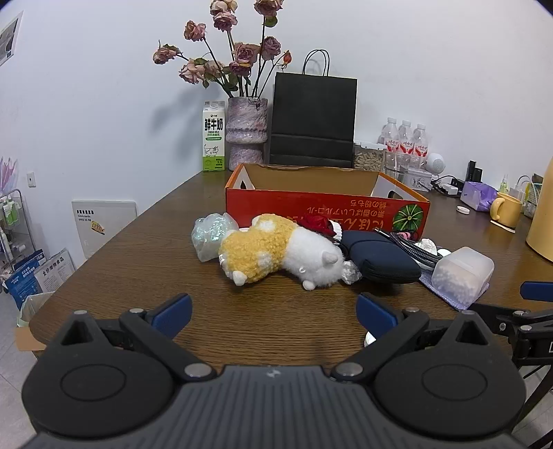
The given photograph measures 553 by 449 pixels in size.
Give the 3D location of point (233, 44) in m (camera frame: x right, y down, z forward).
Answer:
(-0.112, -0.516, 0.569)

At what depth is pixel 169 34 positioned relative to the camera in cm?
70.9

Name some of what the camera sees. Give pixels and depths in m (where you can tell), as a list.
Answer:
- milk carton [213,136]: 0.783 m
- black paper bag [313,121]: 0.736 m
- yellow-and-white plush toy [277,254]: 0.280 m
- crinkly clear packet [209,238]
- open orange carton [325,207]: 0.372 m

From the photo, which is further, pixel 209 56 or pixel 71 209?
pixel 71 209

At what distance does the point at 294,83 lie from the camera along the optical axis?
2.287ft

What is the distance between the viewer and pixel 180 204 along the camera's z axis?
518 mm

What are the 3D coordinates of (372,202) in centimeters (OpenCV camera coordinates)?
(14.8, -4.3, 37.0)

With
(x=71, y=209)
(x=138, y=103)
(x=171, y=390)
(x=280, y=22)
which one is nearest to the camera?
(x=171, y=390)

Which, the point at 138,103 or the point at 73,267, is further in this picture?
the point at 73,267

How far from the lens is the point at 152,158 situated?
919 mm

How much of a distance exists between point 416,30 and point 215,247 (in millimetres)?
1037

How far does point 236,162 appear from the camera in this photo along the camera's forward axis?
80.4cm

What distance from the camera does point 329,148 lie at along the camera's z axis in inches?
29.98

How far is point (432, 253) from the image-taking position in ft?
0.951

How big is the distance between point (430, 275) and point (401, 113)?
742 mm

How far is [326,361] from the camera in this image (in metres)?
0.189

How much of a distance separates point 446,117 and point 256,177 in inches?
31.46

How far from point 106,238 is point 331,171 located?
1084mm
